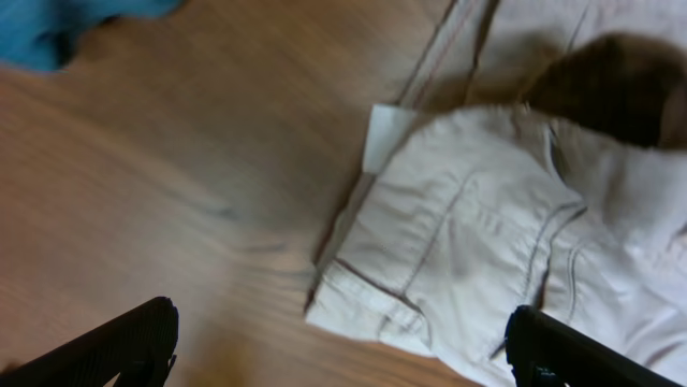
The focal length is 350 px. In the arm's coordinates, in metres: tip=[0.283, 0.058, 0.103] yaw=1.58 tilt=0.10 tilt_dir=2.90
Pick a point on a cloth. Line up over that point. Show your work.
Cloth: at (44, 25)
Going straight down, the gripper lands at: (338, 184)
Error right in the picture ~ -0.108 m
Error up in the picture ~ 0.078 m
Picture right, in the arm's axes = (cos(yaw), sin(yaw)) = (cos(1.58), sin(1.58)) = (-0.009, 1.000)
Picture up, in the arm's axes = (-sin(yaw), cos(yaw)) = (-1.000, -0.009)
Move = error right * picture right + error up * picture up = -0.108 * (-0.009, 1.000) + 0.078 * (-1.000, -0.009) = (-0.077, -0.109) m
New position = tip + move = (0.283, 0.058) + (-0.077, -0.109) = (0.206, -0.051) m
Distance to move = sqrt((-0.077)**2 + (-0.109)**2) = 0.133 m
Lined up already (within 0.02 m)? 0.133 >= 0.02, so no
